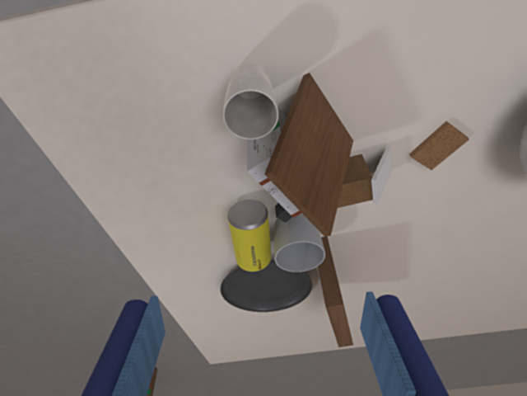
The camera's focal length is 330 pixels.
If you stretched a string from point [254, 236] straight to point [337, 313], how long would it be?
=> 0.190 metres
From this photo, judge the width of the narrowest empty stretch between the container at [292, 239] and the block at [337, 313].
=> 0.015 metres
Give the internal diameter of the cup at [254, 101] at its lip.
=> 0.056 metres
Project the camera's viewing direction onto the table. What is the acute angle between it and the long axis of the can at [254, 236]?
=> 1°
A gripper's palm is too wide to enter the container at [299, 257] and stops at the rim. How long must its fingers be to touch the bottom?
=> 0.069 metres
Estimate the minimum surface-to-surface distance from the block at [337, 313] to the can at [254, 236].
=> 0.081 metres
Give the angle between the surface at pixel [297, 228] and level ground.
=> 87°
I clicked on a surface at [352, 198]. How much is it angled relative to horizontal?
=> 0°
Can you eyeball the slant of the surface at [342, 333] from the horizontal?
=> 0°
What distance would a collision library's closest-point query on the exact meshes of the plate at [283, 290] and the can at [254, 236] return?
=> 0.037 metres
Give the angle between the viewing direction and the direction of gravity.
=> 43°
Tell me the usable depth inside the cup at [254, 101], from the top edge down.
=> 0.082 metres
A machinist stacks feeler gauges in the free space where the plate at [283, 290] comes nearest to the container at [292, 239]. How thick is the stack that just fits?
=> 0.055 metres
